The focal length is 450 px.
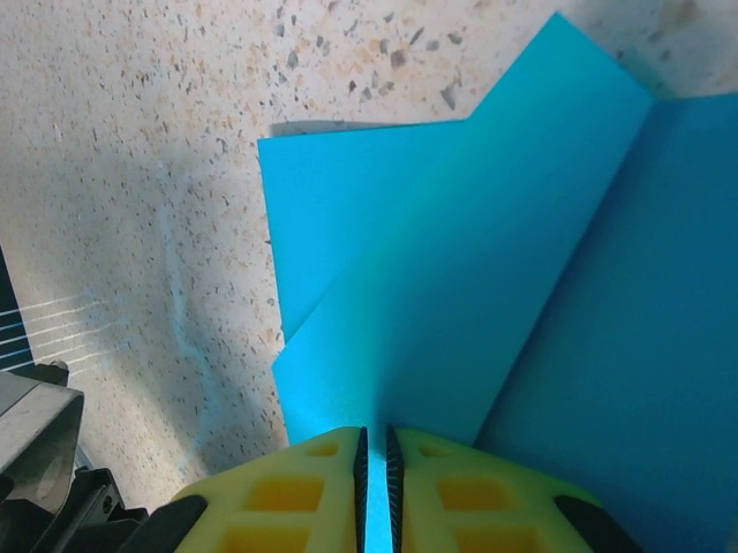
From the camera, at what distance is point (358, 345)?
0.092m

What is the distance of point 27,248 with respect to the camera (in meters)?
0.378

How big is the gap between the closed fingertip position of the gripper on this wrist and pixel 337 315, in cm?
2.9

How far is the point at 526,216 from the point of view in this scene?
2.42 inches

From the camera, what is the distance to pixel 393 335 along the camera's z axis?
84mm

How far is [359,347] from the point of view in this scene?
92 millimetres

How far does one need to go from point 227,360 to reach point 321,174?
0.089m

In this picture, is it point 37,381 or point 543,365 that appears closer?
point 543,365

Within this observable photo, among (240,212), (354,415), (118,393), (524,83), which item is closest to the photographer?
(524,83)

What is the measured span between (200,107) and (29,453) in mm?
94

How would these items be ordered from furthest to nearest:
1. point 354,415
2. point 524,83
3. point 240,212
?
point 240,212 → point 354,415 → point 524,83

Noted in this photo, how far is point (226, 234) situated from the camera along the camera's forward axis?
0.132m

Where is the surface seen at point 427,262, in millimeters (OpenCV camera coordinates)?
(9, -3, 75)

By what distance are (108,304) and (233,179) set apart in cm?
16.4

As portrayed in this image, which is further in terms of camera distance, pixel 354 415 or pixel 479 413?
pixel 354 415

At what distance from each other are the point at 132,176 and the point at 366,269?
13.2cm

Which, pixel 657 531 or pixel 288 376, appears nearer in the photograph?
pixel 657 531

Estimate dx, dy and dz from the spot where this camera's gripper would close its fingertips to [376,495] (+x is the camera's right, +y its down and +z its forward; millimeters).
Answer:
(0, 13, 7)

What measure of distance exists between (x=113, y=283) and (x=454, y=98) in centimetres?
21.3

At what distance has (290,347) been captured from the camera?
0.114 metres

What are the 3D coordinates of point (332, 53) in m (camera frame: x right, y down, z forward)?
(-0.007, -0.044, 0.086)

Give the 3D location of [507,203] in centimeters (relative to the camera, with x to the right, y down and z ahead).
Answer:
(1.9, -1.1, 6.3)

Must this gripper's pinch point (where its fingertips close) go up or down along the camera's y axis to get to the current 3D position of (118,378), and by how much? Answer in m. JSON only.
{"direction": "down", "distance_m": 0.024}

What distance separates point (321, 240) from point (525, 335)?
4.7 cm

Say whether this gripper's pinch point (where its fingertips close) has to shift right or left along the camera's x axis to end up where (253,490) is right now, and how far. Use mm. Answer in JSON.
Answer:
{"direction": "left", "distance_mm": 19}

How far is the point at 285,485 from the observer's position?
70mm

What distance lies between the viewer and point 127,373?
0.824ft
